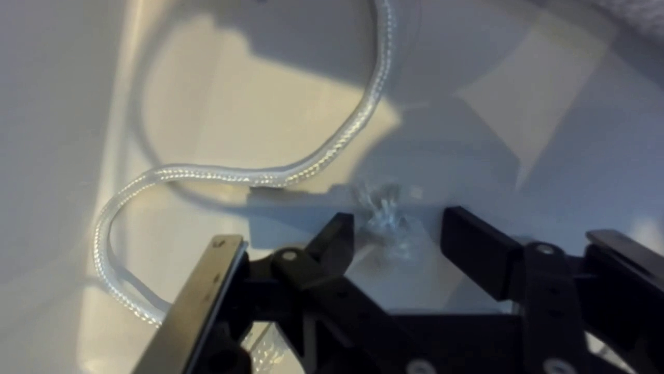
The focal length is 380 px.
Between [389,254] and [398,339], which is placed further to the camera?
[389,254]

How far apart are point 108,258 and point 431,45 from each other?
0.174m

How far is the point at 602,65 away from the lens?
14.3 centimetres

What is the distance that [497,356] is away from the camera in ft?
0.263

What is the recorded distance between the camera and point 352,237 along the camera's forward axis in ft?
0.527

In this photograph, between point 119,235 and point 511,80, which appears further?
point 119,235

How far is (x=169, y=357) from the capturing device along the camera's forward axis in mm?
79

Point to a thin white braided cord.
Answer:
[357, 117]

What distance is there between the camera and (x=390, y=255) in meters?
0.171

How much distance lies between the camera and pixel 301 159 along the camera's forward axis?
0.528 ft

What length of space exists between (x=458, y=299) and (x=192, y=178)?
5.20 inches

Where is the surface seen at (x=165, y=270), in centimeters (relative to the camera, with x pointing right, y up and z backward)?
(-8.0, -4.0, -18.4)

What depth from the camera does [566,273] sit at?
101mm

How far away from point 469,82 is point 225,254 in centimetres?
11.0

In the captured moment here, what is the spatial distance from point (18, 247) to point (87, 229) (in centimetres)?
3.0

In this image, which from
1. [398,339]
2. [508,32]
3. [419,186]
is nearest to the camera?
[398,339]

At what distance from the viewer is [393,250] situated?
170 mm

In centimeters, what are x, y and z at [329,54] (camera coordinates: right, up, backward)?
(-0.1, 5.1, -14.7)
